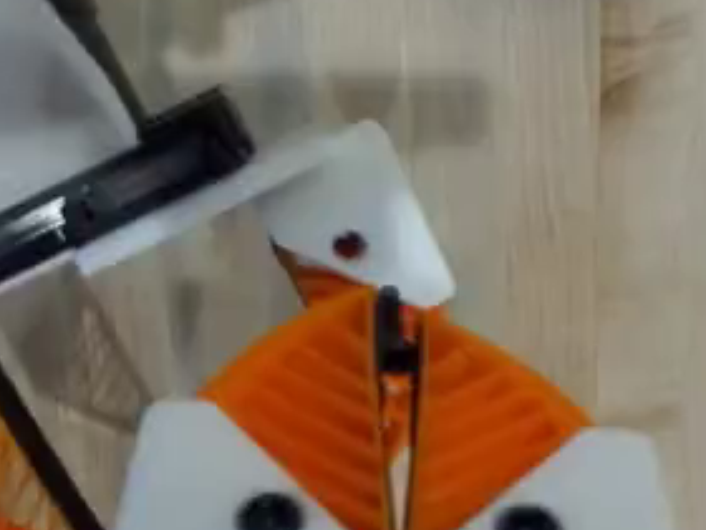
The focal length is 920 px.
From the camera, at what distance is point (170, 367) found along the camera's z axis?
44.1 cm

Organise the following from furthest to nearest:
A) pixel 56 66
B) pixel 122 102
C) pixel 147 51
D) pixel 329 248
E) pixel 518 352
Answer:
pixel 518 352
pixel 147 51
pixel 329 248
pixel 122 102
pixel 56 66

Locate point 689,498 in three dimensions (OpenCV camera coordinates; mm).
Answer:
(177, 123, 481)

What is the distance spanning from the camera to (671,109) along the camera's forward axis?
44.2cm

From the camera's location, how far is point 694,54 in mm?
438

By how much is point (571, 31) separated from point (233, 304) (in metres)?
0.203

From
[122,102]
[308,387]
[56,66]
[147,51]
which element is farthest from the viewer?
[147,51]

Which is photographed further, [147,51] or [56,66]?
[147,51]

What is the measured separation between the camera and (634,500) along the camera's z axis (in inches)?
5.62

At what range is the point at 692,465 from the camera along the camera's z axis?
1.568 feet

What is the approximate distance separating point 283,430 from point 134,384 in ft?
0.966

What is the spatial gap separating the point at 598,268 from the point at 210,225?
0.622ft

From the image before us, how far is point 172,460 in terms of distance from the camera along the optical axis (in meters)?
0.151

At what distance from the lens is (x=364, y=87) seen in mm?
425

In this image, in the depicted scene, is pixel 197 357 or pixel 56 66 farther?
pixel 197 357

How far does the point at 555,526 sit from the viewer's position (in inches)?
5.43

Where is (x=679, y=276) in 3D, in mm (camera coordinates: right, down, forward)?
(163, 6, 458)

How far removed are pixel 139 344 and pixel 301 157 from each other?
0.230m

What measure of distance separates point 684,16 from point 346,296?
1.045ft

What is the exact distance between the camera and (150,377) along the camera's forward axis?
0.441 meters

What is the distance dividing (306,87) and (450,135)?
7.0 cm

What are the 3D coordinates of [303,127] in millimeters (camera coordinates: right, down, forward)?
(-23, -63, 426)

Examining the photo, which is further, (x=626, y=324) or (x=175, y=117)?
(x=626, y=324)
